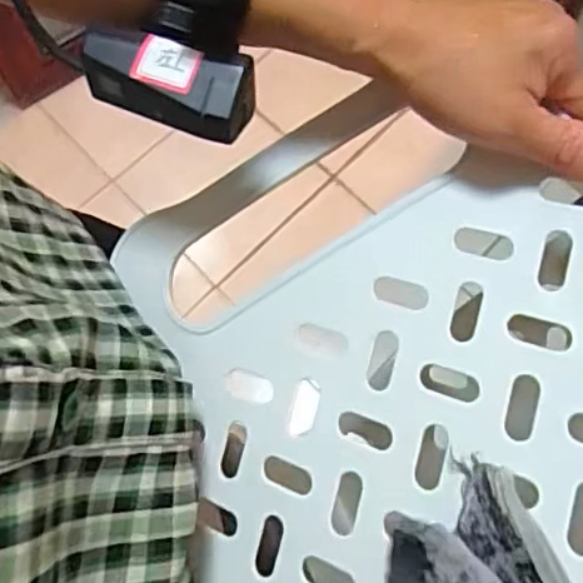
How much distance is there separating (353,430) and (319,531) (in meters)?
0.040

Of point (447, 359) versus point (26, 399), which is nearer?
point (26, 399)

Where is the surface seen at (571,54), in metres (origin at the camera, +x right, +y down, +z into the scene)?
(0.106, -0.089, 0.251)

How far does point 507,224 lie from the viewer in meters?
0.279

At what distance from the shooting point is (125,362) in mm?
275

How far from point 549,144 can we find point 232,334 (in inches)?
6.36

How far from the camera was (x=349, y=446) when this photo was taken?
11.83 inches

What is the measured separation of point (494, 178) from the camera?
282mm

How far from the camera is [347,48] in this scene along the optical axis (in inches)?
10.29

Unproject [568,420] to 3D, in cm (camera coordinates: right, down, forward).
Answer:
(9.8, 4.3, 26.3)

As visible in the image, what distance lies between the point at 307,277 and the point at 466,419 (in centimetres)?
8.6

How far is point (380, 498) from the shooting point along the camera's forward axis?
29.3 centimetres

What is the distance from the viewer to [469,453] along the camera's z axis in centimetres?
27.8

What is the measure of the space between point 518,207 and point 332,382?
10.5 centimetres

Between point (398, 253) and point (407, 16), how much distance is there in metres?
0.097

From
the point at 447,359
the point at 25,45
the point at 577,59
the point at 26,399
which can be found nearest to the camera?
the point at 26,399

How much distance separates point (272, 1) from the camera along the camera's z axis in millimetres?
259

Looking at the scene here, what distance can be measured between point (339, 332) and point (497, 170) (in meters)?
0.094

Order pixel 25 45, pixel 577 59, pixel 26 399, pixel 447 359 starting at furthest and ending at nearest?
pixel 25 45, pixel 447 359, pixel 577 59, pixel 26 399

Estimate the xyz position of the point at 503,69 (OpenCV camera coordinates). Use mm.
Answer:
(80, -83, 251)

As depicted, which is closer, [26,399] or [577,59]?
[26,399]

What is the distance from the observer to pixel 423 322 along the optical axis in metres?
0.290
